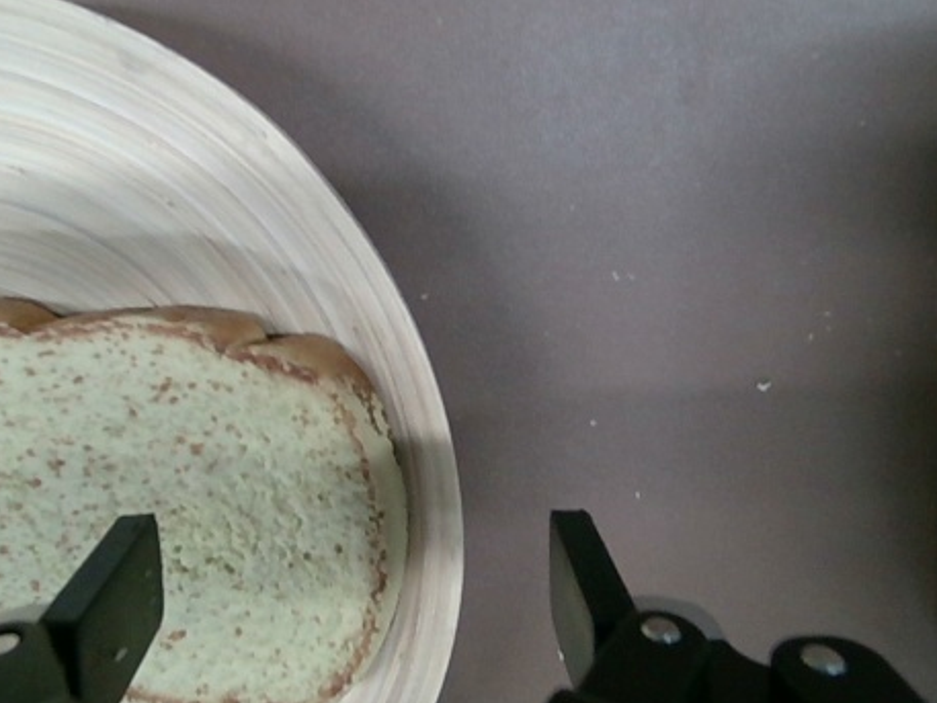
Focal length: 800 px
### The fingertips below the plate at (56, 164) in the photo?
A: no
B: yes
B

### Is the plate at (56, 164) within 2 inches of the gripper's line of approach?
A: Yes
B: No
B

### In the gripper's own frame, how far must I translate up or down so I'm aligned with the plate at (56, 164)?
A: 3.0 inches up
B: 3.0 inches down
A

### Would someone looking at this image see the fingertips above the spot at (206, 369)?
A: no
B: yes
A

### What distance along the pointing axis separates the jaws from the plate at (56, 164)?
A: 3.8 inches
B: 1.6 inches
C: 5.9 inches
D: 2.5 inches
D

